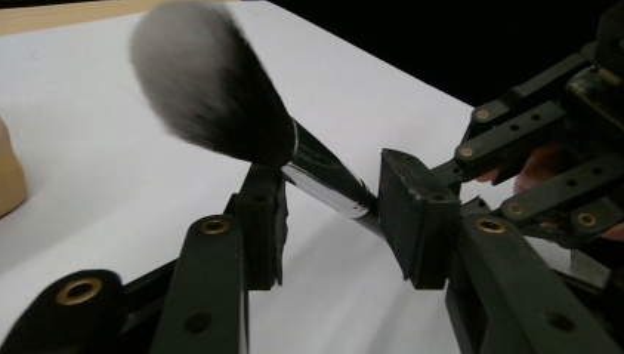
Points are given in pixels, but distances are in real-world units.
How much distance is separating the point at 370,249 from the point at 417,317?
0.051m

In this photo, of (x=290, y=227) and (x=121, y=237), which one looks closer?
(x=121, y=237)

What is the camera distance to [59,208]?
18.4 centimetres

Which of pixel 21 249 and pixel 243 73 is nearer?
pixel 243 73

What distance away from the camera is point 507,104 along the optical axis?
0.495 ft

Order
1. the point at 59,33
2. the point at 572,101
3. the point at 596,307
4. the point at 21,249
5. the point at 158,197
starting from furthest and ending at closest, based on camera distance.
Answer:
the point at 59,33
the point at 158,197
the point at 21,249
the point at 572,101
the point at 596,307

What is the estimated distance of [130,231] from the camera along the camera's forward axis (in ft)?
0.608

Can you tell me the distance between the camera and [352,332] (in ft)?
0.584

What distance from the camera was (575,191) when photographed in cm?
12.1

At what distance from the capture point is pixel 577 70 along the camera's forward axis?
14.6 cm

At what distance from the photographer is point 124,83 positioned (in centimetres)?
27.9

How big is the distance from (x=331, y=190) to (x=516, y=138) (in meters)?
0.098

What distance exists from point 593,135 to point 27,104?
0.343 m

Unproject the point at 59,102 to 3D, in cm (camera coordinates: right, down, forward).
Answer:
(-19.1, -5.6, 24.2)

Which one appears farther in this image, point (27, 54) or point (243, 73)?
point (27, 54)

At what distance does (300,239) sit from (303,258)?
0.014 meters

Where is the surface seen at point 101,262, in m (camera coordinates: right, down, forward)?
(-0.112, 0.045, 0.169)

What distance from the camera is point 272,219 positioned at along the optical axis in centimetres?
8.0

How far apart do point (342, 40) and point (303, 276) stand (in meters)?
0.394

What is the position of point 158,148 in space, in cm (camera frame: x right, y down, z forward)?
(-11.3, -2.1, 23.6)

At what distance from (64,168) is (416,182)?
0.220 meters

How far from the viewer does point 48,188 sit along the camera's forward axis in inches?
7.50

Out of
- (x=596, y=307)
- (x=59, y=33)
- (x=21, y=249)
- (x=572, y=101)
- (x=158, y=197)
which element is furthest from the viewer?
(x=59, y=33)
